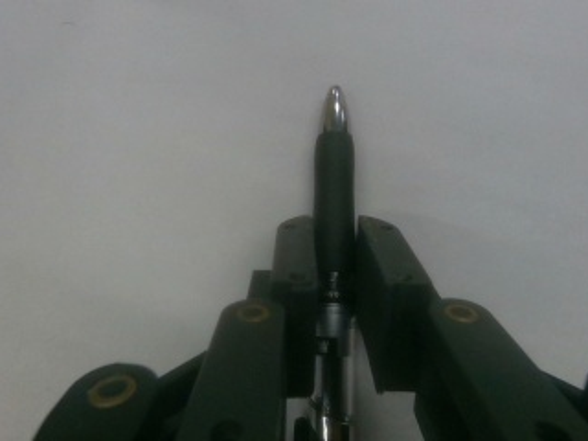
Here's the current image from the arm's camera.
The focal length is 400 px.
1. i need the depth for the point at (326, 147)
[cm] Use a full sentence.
In this image, the depth of the point at (326, 147) is roughly 10.0cm.
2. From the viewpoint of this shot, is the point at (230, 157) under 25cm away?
yes
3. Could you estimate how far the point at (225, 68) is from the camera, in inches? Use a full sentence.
The distance between the lens and the point at (225, 68) is 5.1in.
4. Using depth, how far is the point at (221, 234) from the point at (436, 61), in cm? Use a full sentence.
The Euclidean distance from the point at (221, 234) to the point at (436, 61) measures 8.9cm.
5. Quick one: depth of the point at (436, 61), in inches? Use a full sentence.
The z-distance from the camera to the point at (436, 61) is 5.1in.
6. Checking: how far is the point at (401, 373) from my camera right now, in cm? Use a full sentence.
The point at (401, 373) is at a depth of 7.1cm.
